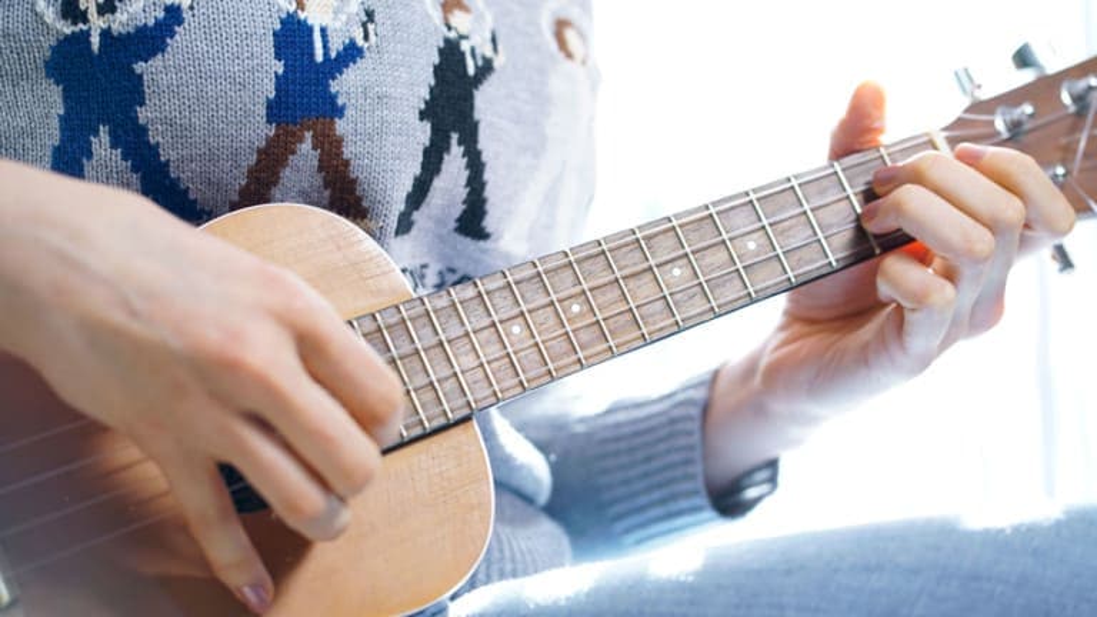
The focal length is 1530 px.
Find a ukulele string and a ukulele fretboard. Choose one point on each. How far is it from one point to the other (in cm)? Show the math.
Ukulele string: pixel (683, 253), depth ≈ 58.7 cm
Ukulele fretboard: pixel (626, 290), depth ≈ 58.0 cm
Difference across the image ≈ 2.7 cm
Depth difference = 58.7 − 58.0 = 0.7 cm
Straight-line distance = √(difference across the image² + depth difference²) = √(2.7² + 0.7²) = 2.8 cm
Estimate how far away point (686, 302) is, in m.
0.583
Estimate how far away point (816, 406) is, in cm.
69.1
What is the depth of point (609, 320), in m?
0.576
